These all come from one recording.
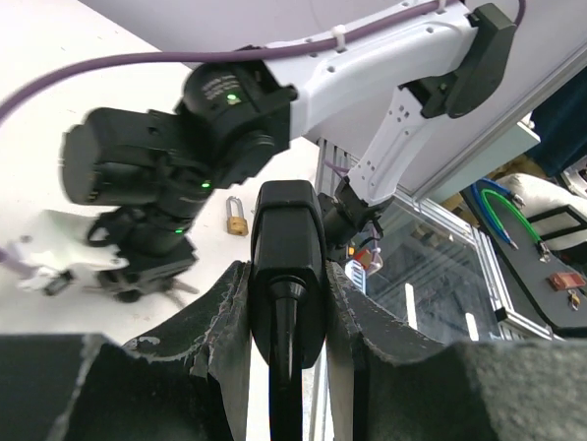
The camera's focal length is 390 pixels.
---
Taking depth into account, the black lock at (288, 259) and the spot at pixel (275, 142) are 20.1 centimetres apart.
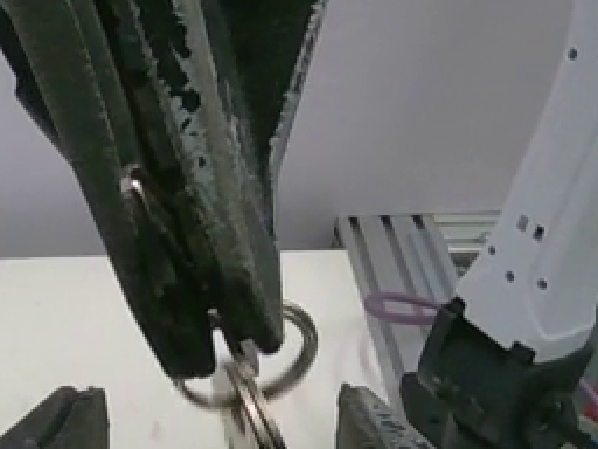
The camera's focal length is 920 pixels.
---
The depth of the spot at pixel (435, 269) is 79.5 centimetres.
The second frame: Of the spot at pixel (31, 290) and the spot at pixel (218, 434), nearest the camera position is the spot at pixel (218, 434).
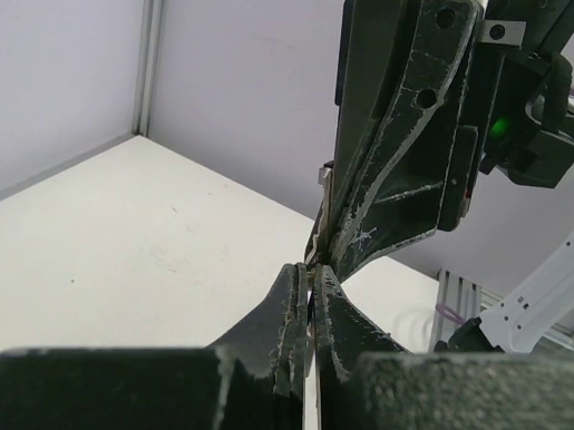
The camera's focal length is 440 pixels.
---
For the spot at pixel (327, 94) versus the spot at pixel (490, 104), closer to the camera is the spot at pixel (490, 104).
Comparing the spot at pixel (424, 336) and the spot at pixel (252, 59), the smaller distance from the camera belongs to the spot at pixel (424, 336).
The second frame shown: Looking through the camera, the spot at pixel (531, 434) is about 51.3 centimetres away.
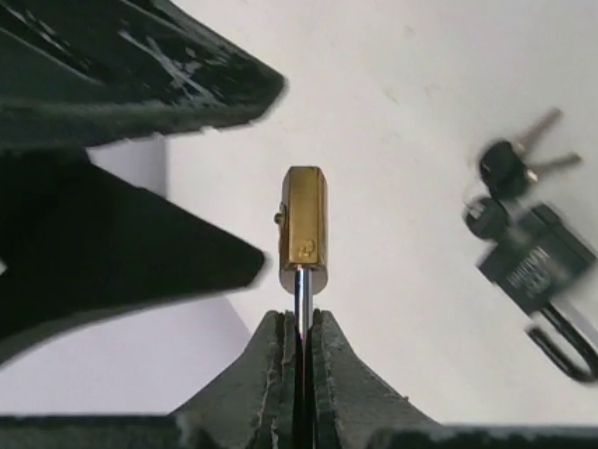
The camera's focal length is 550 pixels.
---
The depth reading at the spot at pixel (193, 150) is 78.3 centimetres.
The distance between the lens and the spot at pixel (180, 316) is 84.2 centimetres.
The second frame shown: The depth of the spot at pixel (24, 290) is 73.4 centimetres.
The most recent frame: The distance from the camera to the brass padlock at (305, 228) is 13.5 centimetres.
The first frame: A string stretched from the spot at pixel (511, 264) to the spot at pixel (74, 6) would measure 122.4 centimetres.
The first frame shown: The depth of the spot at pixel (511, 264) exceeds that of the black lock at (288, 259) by 98.1 centimetres.
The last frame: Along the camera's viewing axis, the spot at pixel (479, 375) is 42.3 centimetres out.
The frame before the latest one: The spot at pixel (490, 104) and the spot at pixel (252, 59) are 70.8 centimetres apart.
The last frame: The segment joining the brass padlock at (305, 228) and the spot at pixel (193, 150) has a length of 67.2 centimetres.
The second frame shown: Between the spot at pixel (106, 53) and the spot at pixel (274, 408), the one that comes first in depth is the spot at pixel (106, 53).
